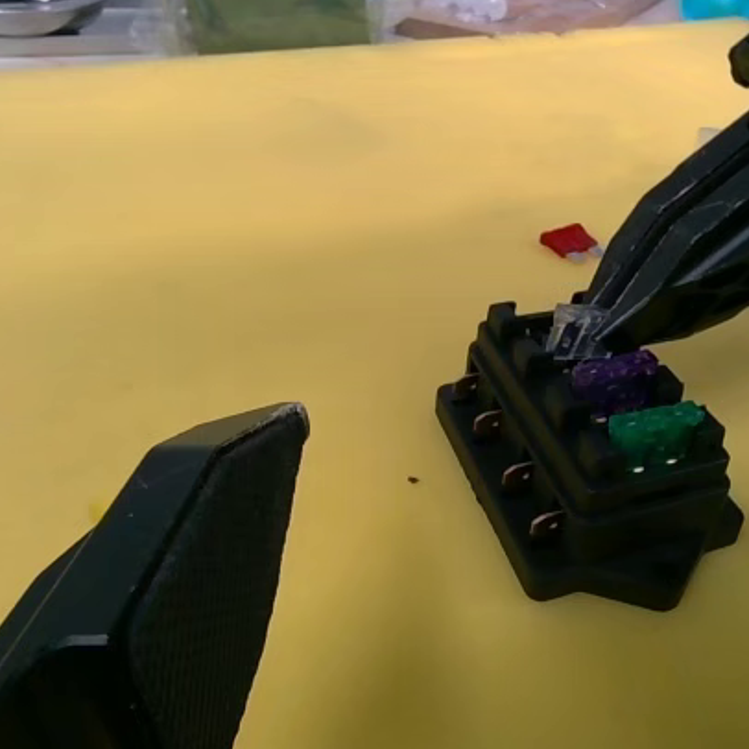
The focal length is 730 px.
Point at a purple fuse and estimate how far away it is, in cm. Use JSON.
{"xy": [617, 384], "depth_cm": 15.2}
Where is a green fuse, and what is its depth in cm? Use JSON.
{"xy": [653, 436], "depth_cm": 14.3}
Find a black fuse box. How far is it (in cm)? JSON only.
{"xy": [583, 523], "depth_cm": 14.3}
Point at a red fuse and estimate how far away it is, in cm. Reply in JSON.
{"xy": [570, 242], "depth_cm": 26.7}
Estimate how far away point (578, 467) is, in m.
0.146
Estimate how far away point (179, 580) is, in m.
0.063
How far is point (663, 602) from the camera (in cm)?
14.7
